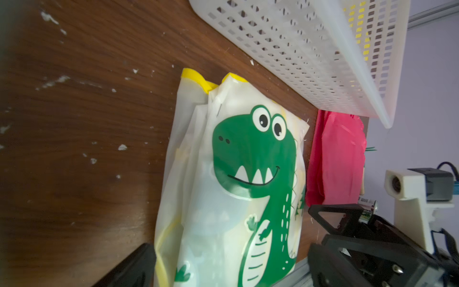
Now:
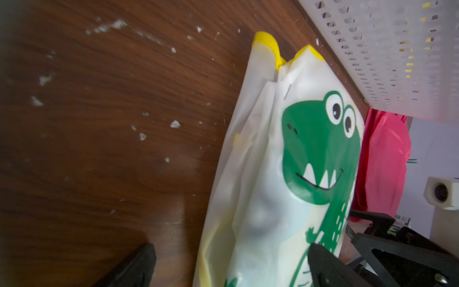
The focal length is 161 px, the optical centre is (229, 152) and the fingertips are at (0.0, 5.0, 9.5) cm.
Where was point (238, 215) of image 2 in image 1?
[183, 214]
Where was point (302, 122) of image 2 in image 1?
[233, 133]
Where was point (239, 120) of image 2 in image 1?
[177, 137]
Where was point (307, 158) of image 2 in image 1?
[239, 162]
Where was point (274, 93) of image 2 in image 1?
[205, 113]
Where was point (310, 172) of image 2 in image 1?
[243, 172]
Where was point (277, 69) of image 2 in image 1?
[207, 94]
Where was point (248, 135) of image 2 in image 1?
[184, 149]
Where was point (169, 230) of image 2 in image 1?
[127, 234]
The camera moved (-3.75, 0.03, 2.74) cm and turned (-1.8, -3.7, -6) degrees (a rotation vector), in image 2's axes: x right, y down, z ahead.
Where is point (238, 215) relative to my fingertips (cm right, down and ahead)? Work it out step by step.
In image 1: (183, 214)
Lens distortion: small
With the camera's turn undone = (183, 214) rotated by (1.8, 3.7, 6) degrees = (189, 203)
Disparity in x = 189 - 238 = -49 px
Pixels from centre = 189 - 229 = -40 px
Depth = (focal length * move right - pixels from centre * move ahead) / disparity = (161 * (-3.75) - (-40) * 2.74) / (-49) = (-603.75 - (-109.6)) / (-49) = -494.15 / (-49) = 10.1 cm
Right of the camera: about 0.6 cm
Down from the camera: about 3.7 cm
Offset = (right, down, depth) - fingertips = (0.6, 3.7, 10.1) - (0.0, 5.0, 9.5) = (0.6, -1.3, 0.6) cm
Between the fingers? maybe
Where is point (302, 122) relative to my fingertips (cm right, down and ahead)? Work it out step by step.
In image 1: (233, 133)
Lens distortion: small
With the camera's turn undone = (233, 133) rotated by (1.8, 3.7, 6) degrees = (246, 129)
Disparity in x = 246 - 302 = -56 px
Pixels from centre = 246 - 229 = 17 px
Depth = (focal length * move right - pixels from centre * move ahead) / disparity = (161 * (-3.75) - 17 * 2.74) / (-56) = (-603.75 - 46.58) / (-56) = -650.33 / (-56) = 11.6 cm
Right of the camera: about 5.3 cm
Down from the camera: about -2.0 cm
Offset = (right, down, depth) - fingertips = (5.3, -2.0, 11.6) - (0.0, 5.0, 9.5) = (5.3, -7.0, 2.1) cm
Between the fingers? no
